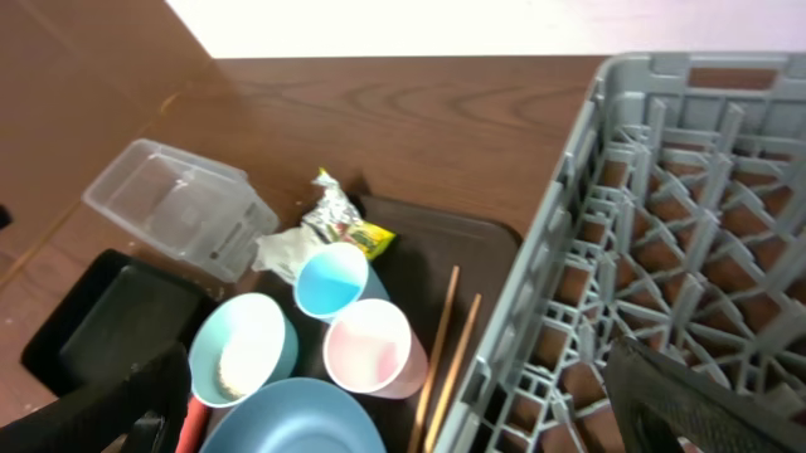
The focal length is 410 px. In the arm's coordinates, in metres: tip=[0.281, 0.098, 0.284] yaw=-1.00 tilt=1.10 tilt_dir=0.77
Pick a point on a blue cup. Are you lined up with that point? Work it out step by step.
Blue cup: pixel (336, 278)
Where the gripper would land if lowered vertically: below the picture
Offset right in the picture ≈ -0.162 m
Offset up in the picture ≈ 0.175 m
Picture right, in the arm's axes = (cos(yaw), sin(yaw)) = (cos(-1.00), sin(-1.00)) = (0.540, -0.841)
Picture up, in the arm's axes = (-sin(yaw), cos(yaw)) = (0.841, 0.540)
Move = offset right × picture right + offset up × picture up = -0.162 × (0.540, -0.841) + 0.175 × (0.841, 0.540) = (0.060, 0.231) m
Target = tip + move = (0.281, 0.098) + (0.060, 0.231) = (0.341, 0.329) m
Length of the move = √(0.060² + 0.231²) = 0.239 m
Lined up (within 0.02 m)? 0.239 ≥ 0.02, so no
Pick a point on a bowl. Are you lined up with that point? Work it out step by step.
Bowl: pixel (300, 417)
Where the gripper would land if lowered vertically: below the picture
Offset right in the picture ≈ -0.211 m
Offset up in the picture ≈ 0.055 m
Picture right, in the arm's axes = (cos(yaw), sin(yaw)) = (cos(-1.00), sin(-1.00)) = (0.540, -0.841)
Picture up, in the arm's axes = (-sin(yaw), cos(yaw)) = (0.841, 0.540)
Move = offset right × picture right + offset up × picture up = -0.211 × (0.540, -0.841) + 0.055 × (0.841, 0.540) = (-0.068, 0.207) m
Target = tip + move = (0.281, 0.098) + (-0.068, 0.207) = (0.213, 0.305) m
Length of the move = √((-0.068)² + 0.207²) = 0.218 m
Lined up (within 0.02 m)? 0.218 ≥ 0.02, so no
